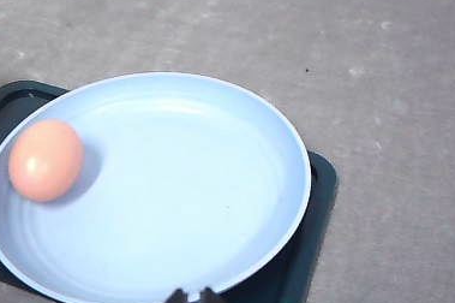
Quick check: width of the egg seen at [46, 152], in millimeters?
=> Approx. 43 mm.
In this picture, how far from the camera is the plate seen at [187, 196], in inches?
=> Approx. 13.7 in.
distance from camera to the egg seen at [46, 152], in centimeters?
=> Approx. 32.9 cm.
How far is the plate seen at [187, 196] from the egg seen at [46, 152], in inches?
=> Approx. 3.6 in.
